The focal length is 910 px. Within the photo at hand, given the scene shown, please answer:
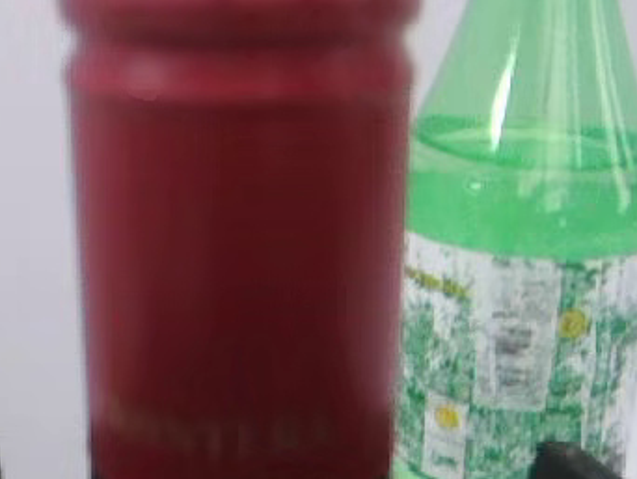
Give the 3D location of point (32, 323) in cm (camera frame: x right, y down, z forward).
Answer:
(-9.2, 2.7, 28.8)

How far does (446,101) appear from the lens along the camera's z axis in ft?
0.68

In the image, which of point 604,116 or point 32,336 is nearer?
point 604,116

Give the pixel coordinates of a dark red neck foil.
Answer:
(241,220)

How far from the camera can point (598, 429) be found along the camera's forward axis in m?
0.21

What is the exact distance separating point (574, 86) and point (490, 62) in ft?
0.06

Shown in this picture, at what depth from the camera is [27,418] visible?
296 mm

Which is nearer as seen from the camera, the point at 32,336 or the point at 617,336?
the point at 617,336

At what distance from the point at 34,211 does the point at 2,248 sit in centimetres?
1.5

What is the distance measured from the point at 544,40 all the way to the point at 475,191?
0.114 feet

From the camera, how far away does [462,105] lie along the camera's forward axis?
0.20 m

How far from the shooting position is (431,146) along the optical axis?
0.20 m

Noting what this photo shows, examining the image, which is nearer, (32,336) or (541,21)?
(541,21)

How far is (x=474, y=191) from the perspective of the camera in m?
0.20

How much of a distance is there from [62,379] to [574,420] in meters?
0.17

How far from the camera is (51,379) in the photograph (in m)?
0.30

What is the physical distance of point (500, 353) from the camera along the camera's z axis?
198mm

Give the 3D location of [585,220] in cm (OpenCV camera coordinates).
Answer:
(5.4, -0.4, 19.4)
